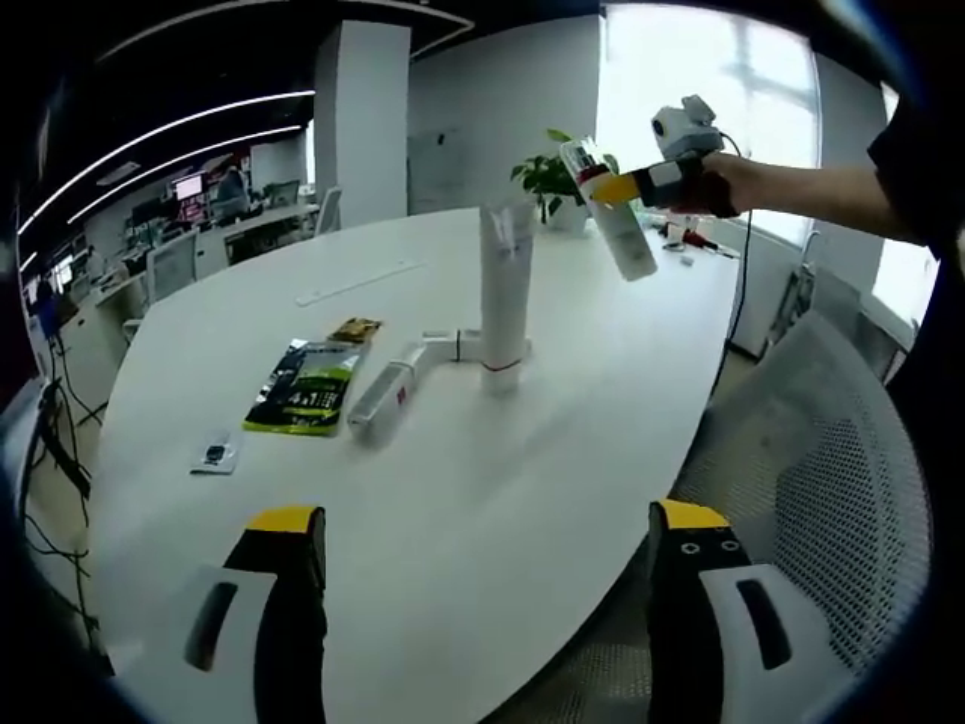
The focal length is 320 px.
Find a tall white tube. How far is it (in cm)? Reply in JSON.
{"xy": [504, 309], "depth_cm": 26.5}
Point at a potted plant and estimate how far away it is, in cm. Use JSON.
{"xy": [546, 178], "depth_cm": 91.9}
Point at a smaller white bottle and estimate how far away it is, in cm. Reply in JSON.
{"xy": [453, 346], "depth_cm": 35.1}
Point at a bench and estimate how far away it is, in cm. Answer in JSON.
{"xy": [453, 498], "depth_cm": 22.0}
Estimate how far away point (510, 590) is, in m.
0.163
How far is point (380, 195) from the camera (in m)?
2.629
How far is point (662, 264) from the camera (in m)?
0.783
